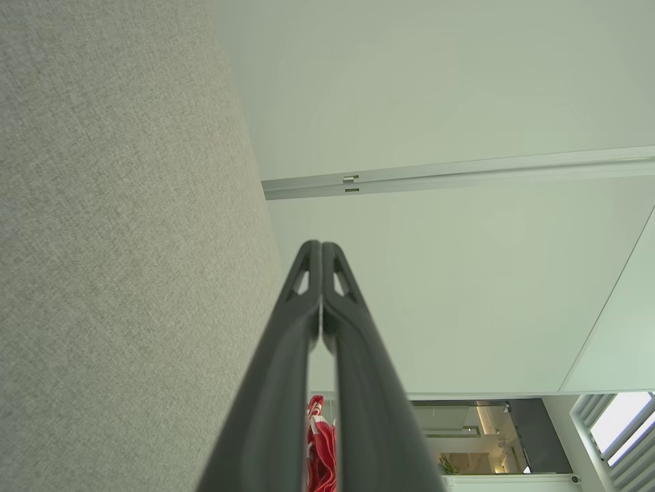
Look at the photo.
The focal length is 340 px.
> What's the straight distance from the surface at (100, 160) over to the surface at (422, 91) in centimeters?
About 63.2cm apart.
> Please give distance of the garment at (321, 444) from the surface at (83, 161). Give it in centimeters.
About 52.3cm, straight-line.
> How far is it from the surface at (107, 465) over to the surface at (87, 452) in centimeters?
Around 1.9cm.
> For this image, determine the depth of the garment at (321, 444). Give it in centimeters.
Close to 52.2cm.
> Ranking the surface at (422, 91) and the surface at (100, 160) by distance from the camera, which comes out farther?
The surface at (422, 91) lies farther out.
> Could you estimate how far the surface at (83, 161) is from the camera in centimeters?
The depth is 15.0cm.
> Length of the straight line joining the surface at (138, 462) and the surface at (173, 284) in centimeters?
The distance is about 10.8cm.
